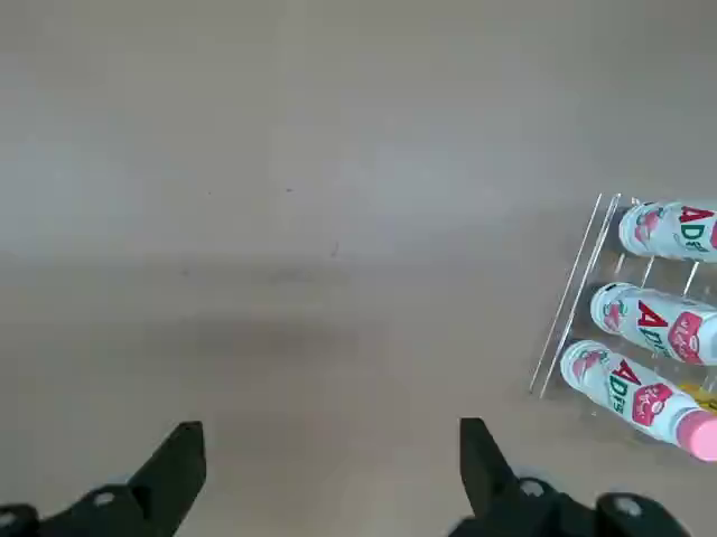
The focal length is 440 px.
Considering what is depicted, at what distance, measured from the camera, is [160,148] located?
0.557 meters

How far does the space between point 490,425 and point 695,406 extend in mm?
259

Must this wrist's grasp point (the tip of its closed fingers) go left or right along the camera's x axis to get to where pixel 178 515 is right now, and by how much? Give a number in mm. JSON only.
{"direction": "left", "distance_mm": 41}

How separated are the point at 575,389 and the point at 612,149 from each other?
0.328 metres

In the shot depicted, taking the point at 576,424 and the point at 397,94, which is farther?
the point at 576,424

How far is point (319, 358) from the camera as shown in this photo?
1.936 ft

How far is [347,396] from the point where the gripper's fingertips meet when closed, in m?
0.457

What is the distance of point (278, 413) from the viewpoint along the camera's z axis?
598 mm

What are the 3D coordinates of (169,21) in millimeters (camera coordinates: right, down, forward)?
(-239, -313, 540)

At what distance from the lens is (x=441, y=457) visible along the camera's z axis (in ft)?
1.993

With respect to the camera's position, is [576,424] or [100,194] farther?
[576,424]

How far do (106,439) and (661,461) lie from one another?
78.2 cm

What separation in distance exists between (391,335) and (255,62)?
39.5 cm

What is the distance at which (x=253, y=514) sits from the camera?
2.015 feet

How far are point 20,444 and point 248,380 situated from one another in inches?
13.04

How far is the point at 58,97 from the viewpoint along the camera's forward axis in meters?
0.548

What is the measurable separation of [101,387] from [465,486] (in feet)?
2.003

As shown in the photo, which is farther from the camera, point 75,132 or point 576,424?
point 576,424

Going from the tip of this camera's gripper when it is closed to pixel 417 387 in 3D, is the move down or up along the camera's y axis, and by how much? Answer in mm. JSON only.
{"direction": "down", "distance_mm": 107}

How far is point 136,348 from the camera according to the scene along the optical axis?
58.6cm

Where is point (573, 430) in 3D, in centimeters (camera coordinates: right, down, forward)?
(29.9, 22.5, 60.5)

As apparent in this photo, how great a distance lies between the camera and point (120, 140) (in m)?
0.555

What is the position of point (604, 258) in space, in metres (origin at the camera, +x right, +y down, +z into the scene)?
(0.327, -0.015, 0.578)

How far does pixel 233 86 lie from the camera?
1.803ft

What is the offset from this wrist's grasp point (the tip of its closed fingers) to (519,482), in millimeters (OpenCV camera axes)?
(45, -6, -57)
